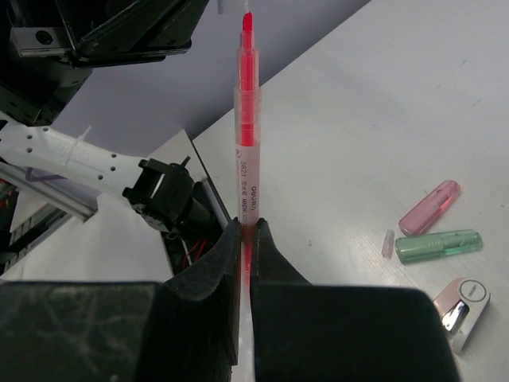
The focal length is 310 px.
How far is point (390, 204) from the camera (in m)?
0.400
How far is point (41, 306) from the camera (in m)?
0.032
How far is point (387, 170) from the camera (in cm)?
42.8
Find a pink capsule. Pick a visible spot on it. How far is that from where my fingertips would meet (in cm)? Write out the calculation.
Where the fingertips would meet: at (249, 228), depth ≈ 14.9 cm
Pink capsule: at (425, 214), depth ≈ 36.1 cm
Forward = object depth - fingertip depth = 36.1 - 14.9 = 21.2 cm
Right of the fingertips ≈ 19.6 cm
Down from the fingertips ≈ 1.1 cm
Distance = √(forward² + right² + down²) = √(21.2² + 19.6² + 1.1²) = 28.9 cm
